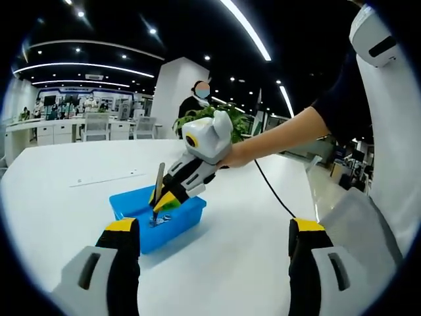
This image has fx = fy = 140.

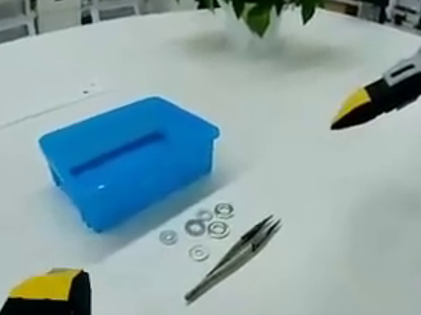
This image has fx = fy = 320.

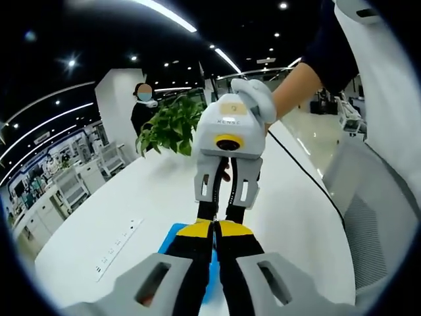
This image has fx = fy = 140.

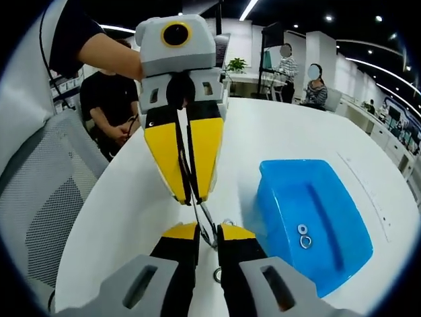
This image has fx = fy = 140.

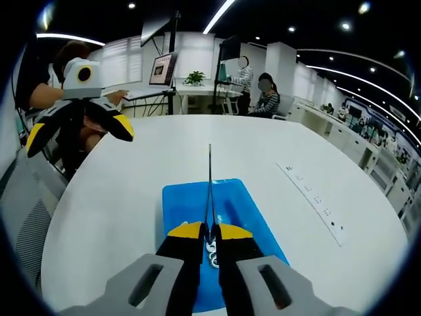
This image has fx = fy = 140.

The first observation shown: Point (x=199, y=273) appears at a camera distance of 0.5 feet.
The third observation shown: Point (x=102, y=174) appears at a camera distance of 6.7 feet.
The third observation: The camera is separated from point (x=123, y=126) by 8.4 feet.
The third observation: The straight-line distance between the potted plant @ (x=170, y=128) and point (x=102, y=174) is 8.2 feet.
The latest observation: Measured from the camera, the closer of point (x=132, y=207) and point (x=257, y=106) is point (x=132, y=207).
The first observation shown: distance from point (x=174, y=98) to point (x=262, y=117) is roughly 6.8 feet
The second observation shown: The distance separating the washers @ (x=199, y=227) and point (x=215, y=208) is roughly 0.1 feet.
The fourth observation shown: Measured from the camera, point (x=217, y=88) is 0.4 feet away.
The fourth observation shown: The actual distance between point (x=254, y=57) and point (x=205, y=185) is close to 15.0 feet.
